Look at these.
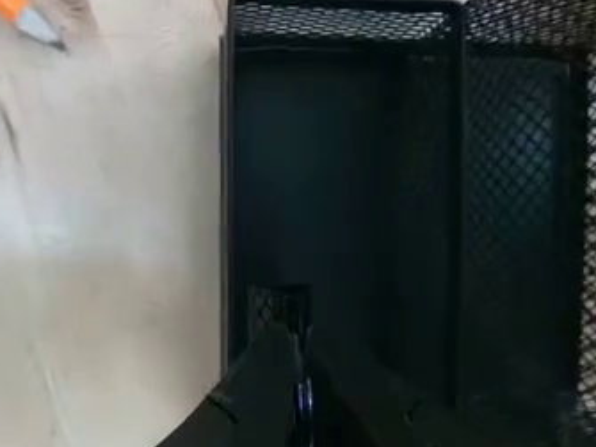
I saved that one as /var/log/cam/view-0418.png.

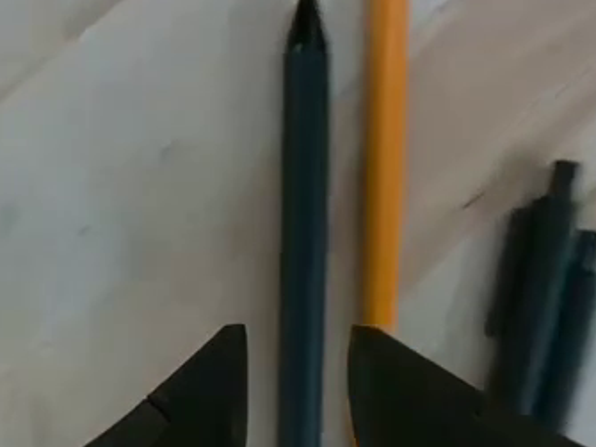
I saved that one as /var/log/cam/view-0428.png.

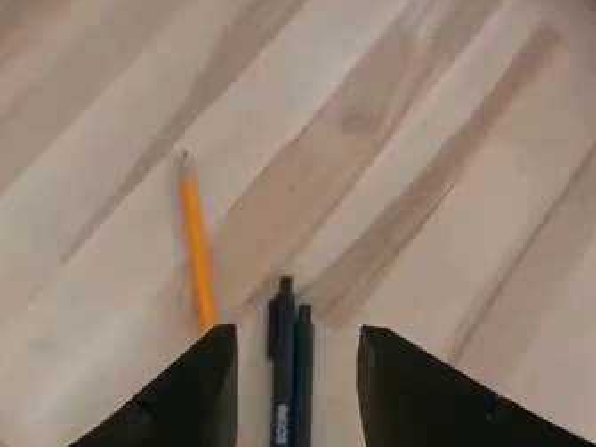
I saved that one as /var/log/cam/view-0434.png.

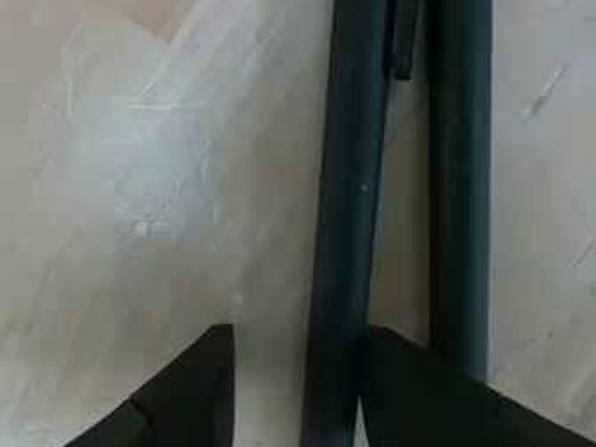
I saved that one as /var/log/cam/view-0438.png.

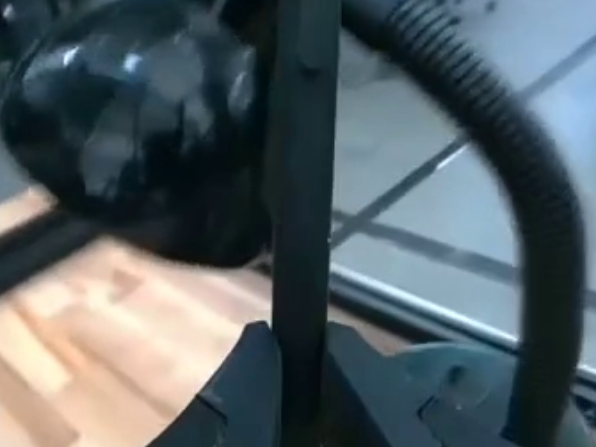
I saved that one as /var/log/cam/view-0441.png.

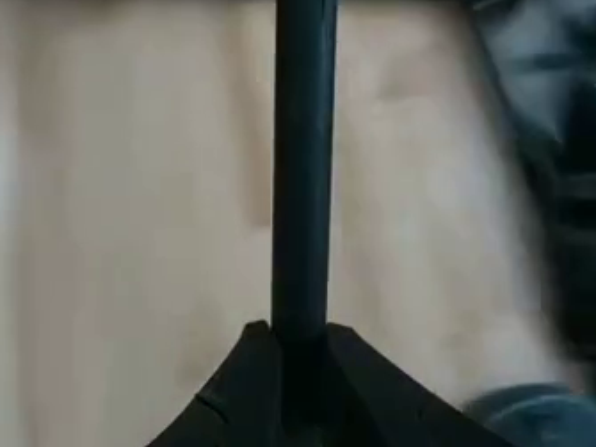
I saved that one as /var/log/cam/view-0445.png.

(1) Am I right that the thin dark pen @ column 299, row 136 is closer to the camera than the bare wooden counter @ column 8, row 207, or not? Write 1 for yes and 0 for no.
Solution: 1
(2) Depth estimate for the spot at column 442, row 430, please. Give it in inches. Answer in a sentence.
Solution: Its depth is about 2.6in.
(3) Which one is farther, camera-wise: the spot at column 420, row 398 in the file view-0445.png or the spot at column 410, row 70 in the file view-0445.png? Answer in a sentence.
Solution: The more distant is the spot at column 410, row 70 in the file view-0445.png.
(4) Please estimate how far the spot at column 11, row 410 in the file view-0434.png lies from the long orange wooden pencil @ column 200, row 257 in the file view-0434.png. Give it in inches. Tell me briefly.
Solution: 4.5in
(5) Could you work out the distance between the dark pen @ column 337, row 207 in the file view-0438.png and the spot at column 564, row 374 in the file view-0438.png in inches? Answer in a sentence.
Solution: That's roughly 2.1in.
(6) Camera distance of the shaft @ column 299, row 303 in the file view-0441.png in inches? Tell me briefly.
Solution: 3.9in from the camera.
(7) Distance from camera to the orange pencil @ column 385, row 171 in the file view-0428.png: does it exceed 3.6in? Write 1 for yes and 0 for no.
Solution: 1
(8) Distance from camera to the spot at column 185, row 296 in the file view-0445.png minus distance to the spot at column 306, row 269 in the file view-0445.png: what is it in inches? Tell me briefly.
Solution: by 9.4in
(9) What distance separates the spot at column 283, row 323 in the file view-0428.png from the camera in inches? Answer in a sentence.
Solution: The depth is 4.8in.
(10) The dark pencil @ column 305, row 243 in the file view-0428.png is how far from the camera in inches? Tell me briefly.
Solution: 4.7in from the camera.
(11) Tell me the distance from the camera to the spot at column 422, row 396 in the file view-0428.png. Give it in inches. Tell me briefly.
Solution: Around 2.9in.
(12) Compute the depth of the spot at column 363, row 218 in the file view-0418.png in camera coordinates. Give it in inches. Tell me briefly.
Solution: Roughly 6.6in from the viewpoint.
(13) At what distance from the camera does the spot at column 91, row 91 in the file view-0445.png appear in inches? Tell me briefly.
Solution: 14.9in from the camera.
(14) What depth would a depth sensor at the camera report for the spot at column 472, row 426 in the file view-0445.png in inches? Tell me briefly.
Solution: Roughly 2.7in from the viewpoint.
